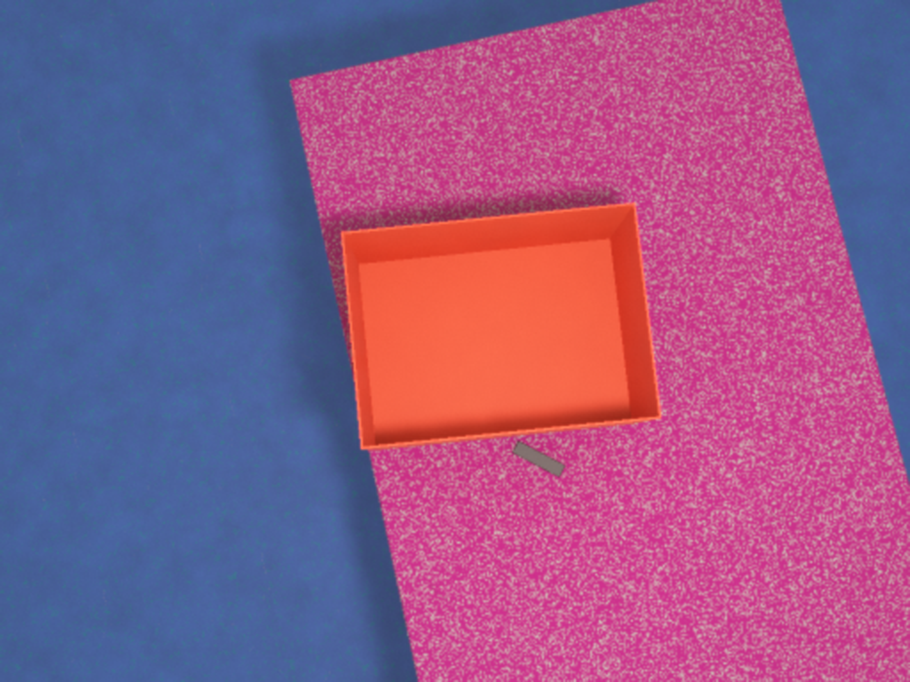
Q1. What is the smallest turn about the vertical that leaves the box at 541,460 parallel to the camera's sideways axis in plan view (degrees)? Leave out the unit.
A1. 28

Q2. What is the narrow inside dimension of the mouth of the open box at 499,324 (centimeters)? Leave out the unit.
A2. 20.6

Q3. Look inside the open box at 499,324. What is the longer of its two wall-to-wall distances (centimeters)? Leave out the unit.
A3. 28.3

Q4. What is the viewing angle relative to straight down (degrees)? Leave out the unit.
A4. 6

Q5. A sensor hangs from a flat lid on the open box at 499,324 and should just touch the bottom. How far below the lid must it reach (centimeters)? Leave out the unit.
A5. 16.5

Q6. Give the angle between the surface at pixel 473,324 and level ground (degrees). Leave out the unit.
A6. 0

